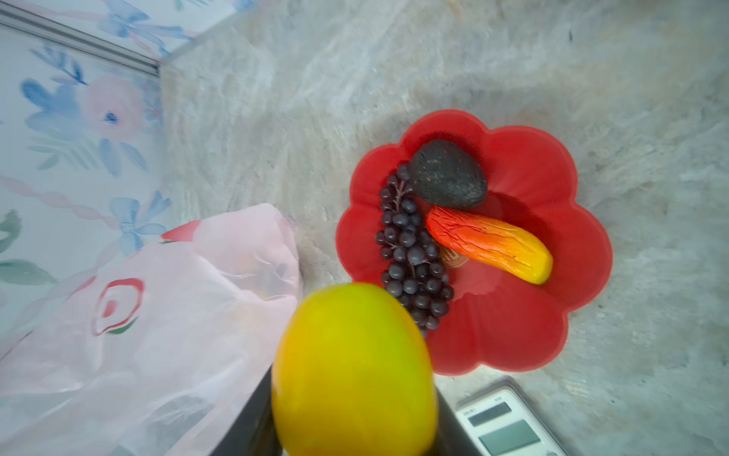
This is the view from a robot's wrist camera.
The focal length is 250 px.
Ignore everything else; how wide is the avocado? Something like 3.1 inches.
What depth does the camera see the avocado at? Estimated at 9.7 inches.
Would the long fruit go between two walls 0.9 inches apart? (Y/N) N.
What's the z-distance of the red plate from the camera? It's roughly 10.4 inches from the lens.
